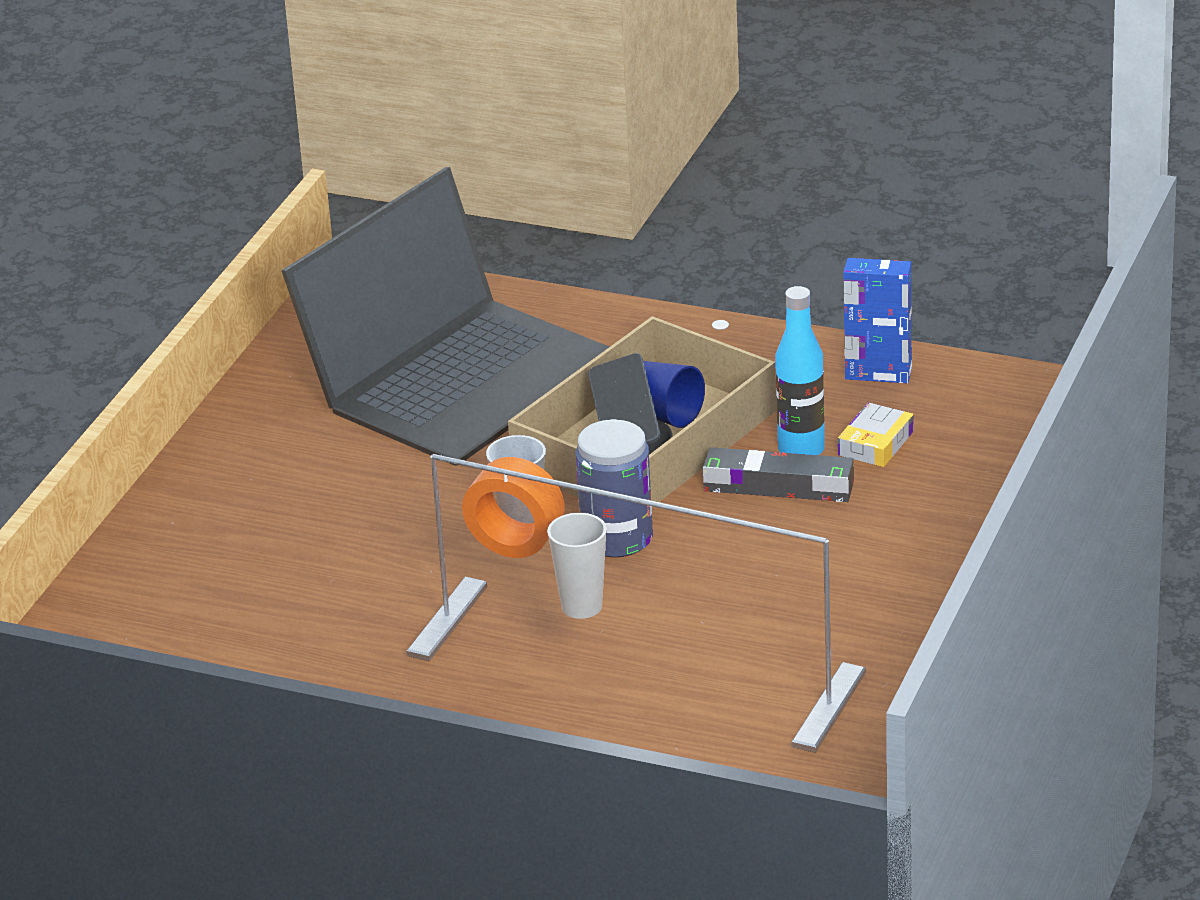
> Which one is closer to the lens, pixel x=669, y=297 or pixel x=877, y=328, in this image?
Pixel x=877, y=328
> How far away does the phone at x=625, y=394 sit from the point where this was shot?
4.88 m
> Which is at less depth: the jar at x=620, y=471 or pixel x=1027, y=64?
The jar at x=620, y=471
